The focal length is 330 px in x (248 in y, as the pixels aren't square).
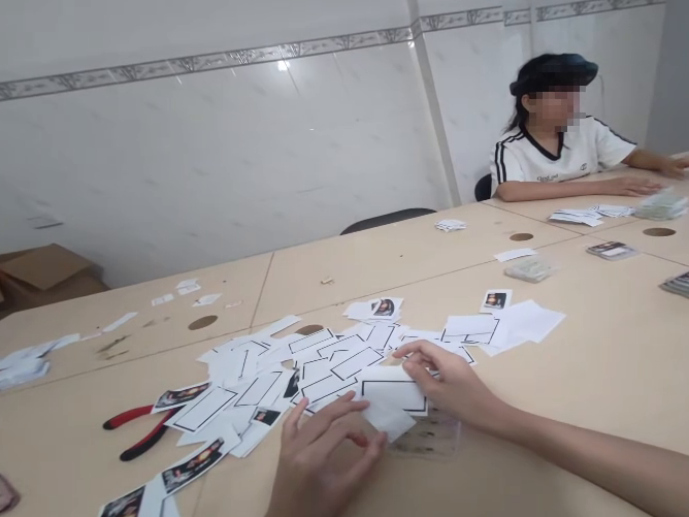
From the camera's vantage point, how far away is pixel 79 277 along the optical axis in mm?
2342

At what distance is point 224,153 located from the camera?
1.95 m

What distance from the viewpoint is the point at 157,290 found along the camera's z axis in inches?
40.35

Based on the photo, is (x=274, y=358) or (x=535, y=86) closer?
(x=274, y=358)

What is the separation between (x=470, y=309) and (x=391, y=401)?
0.783 feet

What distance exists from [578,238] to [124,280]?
2547 millimetres

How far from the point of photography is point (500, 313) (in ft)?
1.43

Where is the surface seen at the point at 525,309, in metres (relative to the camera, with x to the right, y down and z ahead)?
(0.263, 0.100, 0.427)

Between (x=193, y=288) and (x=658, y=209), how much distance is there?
1153mm

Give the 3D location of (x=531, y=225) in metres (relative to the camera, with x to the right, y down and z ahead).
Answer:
(0.459, -0.112, 0.728)

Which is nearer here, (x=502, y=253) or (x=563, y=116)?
(x=502, y=253)

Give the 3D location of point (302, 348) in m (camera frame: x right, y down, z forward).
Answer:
(-0.058, 0.178, 0.505)

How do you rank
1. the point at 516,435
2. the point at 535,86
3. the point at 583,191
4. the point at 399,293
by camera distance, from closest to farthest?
the point at 516,435
the point at 399,293
the point at 583,191
the point at 535,86

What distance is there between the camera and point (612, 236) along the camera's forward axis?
0.55 metres

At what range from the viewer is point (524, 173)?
3.321 feet

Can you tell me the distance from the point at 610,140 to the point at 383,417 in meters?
1.35

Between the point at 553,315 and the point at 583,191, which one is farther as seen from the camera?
the point at 583,191

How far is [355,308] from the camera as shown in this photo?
580 mm

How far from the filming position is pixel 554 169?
1019 millimetres

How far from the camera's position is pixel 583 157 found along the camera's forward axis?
3.324 ft

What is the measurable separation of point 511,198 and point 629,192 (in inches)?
12.59

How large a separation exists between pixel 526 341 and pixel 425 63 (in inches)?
78.36

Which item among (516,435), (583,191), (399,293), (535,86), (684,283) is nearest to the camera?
(516,435)
